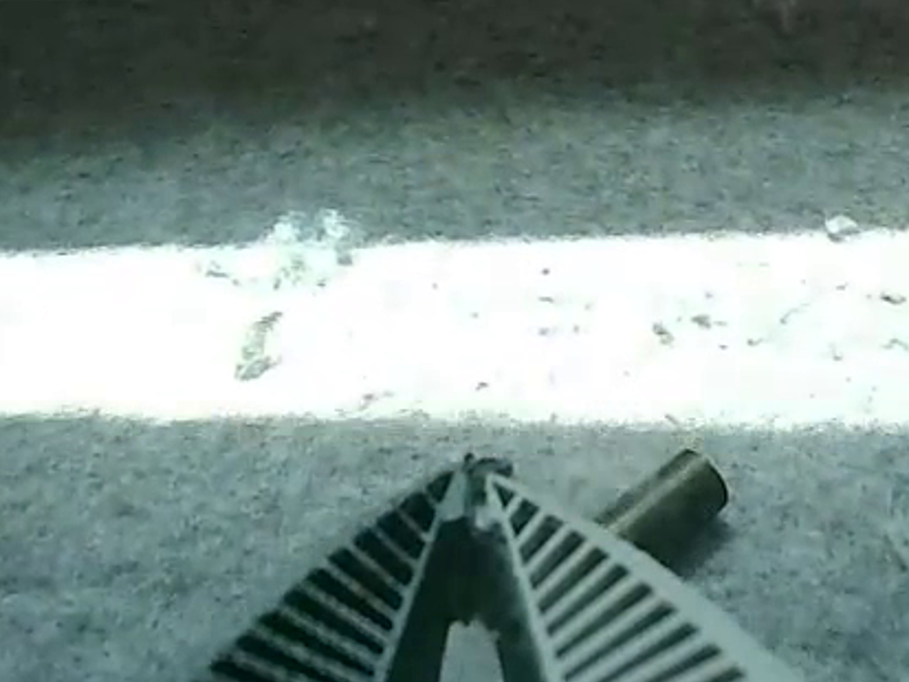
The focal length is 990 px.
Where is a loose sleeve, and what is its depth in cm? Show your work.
Pixel: (672, 496)
Edges: (643, 481), (698, 536)
Size in pixels = sqrt((698 - 643)^2 + (536 - 481)^2) = 78 px
Actual size ≈ 2.0 cm
Depth = focal length * actual size / size in pixels = 990 * 2.0 / 78 = 25.4 cm
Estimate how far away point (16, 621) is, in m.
0.23
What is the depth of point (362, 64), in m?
0.40
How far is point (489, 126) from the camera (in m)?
0.37
